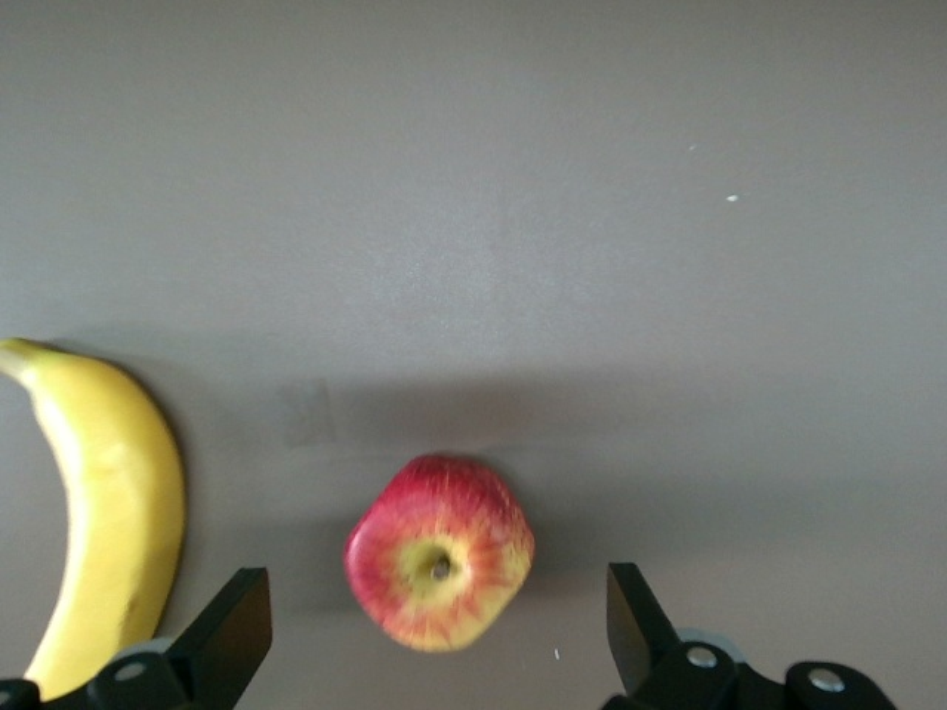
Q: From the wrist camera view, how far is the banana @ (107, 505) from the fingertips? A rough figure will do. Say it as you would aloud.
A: Fifteen centimetres.
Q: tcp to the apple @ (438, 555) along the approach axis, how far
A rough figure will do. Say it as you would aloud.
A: Five centimetres.
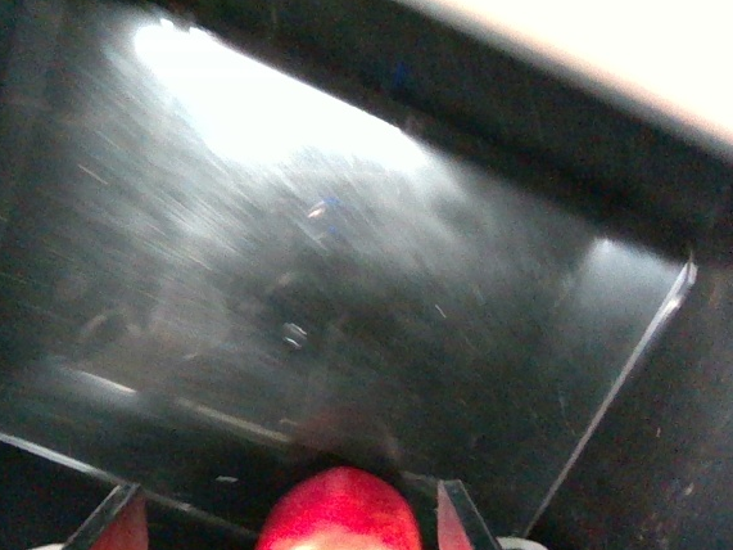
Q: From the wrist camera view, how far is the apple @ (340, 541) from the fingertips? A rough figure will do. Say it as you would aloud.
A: Six centimetres.
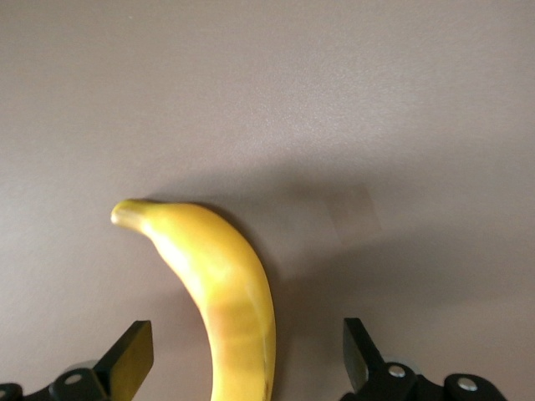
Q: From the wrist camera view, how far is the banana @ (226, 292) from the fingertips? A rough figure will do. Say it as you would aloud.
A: Two centimetres.
